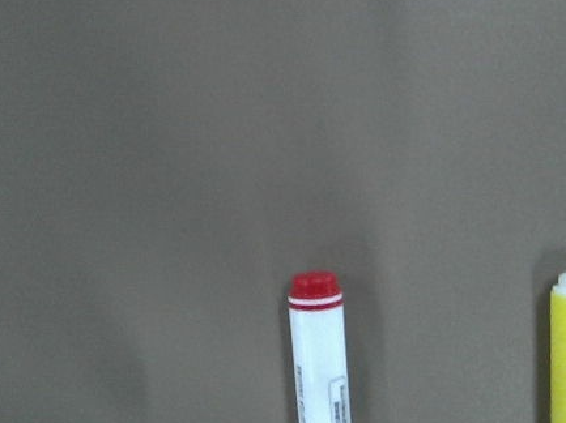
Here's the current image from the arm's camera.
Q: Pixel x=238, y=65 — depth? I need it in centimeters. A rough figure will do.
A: 17
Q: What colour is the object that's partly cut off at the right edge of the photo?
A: It is bright yellow, with a bit of white at its top.
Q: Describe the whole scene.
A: A white marker with a red end lies on a plain grey-brown surface, running off the bottom of the photo. Part of a yellow object with a white top shows at the right edge. The rest of the surface is empty apart from soft shadows.
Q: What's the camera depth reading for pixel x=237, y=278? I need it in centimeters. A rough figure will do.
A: 18
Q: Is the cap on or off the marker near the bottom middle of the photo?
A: The marker's cap end is closed, with no tip showing.
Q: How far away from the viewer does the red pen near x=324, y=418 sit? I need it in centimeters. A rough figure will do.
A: 17
